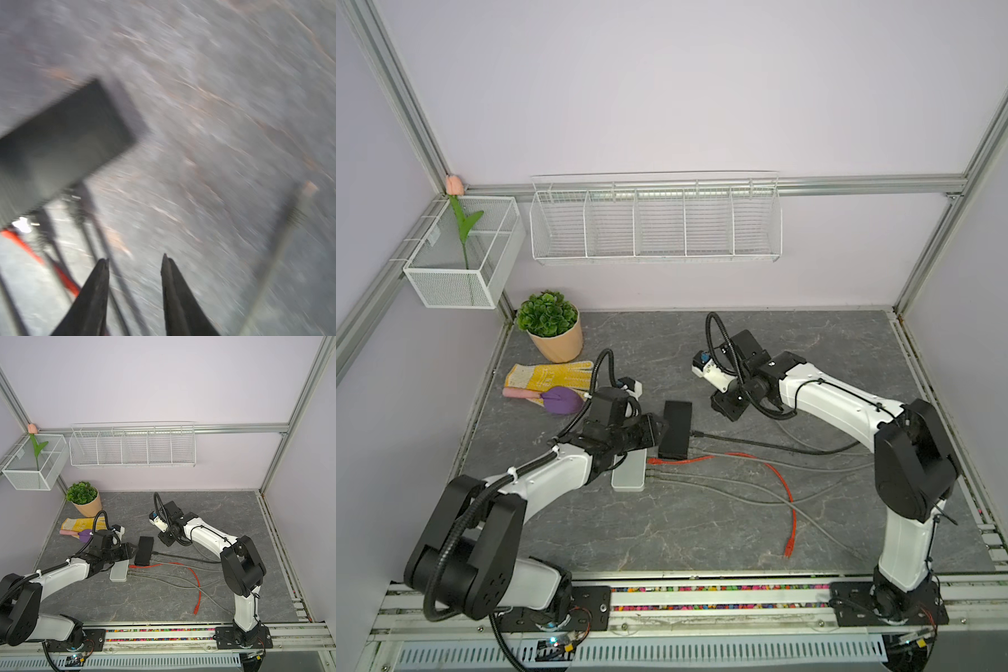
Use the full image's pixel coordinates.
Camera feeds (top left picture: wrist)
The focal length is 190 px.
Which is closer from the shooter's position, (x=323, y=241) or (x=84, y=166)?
(x=84, y=166)

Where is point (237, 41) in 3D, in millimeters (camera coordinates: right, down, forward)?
(70, -124, 209)

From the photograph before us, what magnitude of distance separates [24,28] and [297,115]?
293 mm

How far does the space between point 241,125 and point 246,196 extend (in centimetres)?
6.6

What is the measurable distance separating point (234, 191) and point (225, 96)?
0.09 m

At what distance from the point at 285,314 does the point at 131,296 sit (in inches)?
5.92

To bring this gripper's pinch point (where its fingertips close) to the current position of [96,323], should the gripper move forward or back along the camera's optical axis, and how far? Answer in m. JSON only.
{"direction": "back", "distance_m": 0.027}

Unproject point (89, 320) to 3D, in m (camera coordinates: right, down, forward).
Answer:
(-0.027, 0.049, 0.062)

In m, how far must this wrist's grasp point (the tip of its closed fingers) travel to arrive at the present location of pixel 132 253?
0.09

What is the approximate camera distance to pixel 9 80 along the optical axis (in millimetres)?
162

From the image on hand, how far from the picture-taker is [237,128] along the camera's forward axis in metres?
0.21

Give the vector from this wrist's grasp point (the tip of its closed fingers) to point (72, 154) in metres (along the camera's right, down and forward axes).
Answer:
(-0.063, -0.058, 0.054)

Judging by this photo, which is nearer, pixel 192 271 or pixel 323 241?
pixel 192 271

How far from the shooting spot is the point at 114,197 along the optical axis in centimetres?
18.0

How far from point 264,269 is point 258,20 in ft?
0.78

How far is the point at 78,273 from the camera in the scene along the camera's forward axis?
0.17m

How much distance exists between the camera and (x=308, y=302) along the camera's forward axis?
21.6cm

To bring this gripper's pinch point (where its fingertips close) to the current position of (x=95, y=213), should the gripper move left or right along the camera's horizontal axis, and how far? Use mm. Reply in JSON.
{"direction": "left", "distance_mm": 53}

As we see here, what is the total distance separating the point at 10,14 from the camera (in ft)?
0.53

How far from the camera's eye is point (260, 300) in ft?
0.68

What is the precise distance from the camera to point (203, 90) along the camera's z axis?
200 mm

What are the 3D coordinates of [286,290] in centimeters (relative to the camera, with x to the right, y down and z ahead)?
(11.2, 11.2, 21.2)

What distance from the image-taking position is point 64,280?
0.17 metres

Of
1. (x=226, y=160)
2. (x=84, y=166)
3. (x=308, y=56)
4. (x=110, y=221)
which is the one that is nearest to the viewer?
(x=84, y=166)

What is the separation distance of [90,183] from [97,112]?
0.211ft

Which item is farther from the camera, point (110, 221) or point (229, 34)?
point (229, 34)

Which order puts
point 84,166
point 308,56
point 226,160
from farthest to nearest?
point 308,56 → point 226,160 → point 84,166
